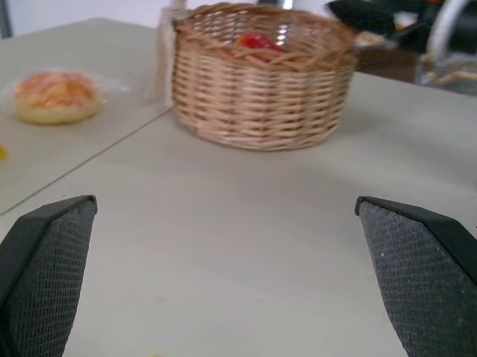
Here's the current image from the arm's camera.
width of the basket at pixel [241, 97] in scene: 18.8 centimeters
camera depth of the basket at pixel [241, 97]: 38.4 centimeters
